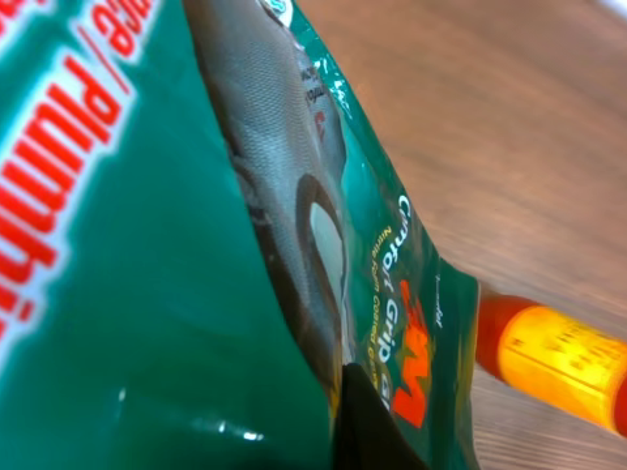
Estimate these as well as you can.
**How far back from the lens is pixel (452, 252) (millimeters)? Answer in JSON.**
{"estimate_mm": 308}

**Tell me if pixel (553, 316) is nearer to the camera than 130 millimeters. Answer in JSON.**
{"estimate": false}

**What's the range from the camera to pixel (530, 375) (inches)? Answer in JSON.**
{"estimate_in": 10.0}

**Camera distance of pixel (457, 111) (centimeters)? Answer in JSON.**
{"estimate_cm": 29.9}

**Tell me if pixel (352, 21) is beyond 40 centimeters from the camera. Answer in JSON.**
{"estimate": false}

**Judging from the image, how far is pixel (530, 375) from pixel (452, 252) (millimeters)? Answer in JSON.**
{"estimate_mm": 97}

